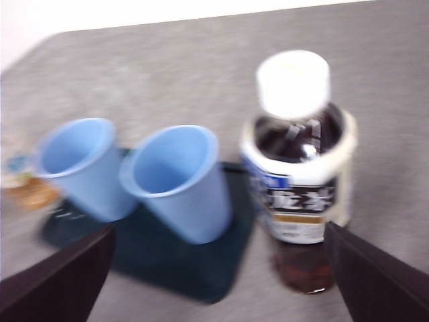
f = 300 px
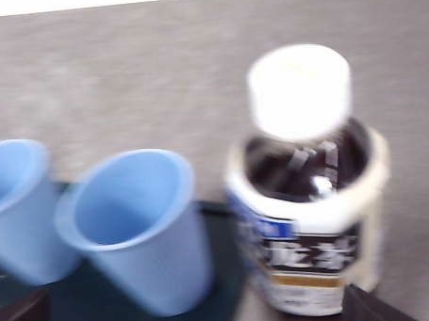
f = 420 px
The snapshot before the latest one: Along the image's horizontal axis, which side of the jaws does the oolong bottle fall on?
right
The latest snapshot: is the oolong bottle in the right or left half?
right
